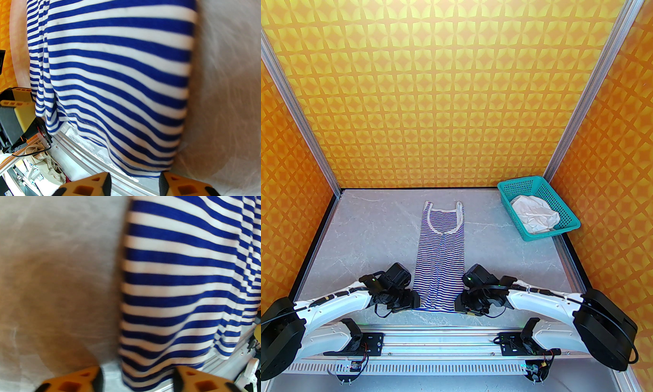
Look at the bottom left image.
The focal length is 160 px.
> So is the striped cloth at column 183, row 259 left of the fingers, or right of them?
That's right.
